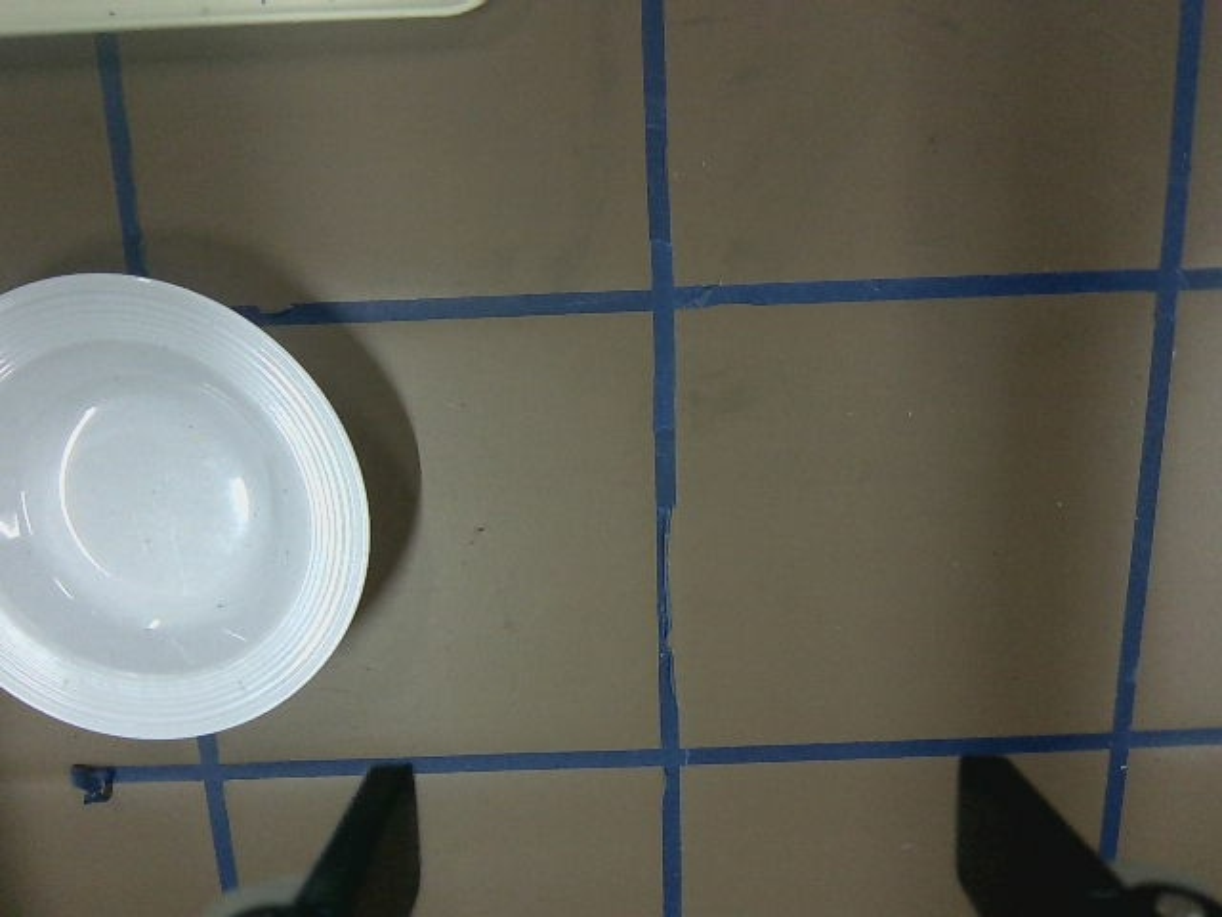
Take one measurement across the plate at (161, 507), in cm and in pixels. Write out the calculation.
Physical size: about 21.7 cm
Edges: (185, 289), (185, 738)
Size in the image = 738 - 289 = 449 px
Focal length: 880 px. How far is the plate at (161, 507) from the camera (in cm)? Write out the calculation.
Depth = focal length * physical size / size in the image = 880 * 21.7 / 449 = 42.5 cm
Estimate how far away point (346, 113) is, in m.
0.40
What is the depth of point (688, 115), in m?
0.40
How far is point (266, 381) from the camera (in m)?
0.39
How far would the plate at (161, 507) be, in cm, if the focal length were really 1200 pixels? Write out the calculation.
Depth = focal length * physical size / size in the image = 1200 * 21.7 / 449 = 58.0 cm
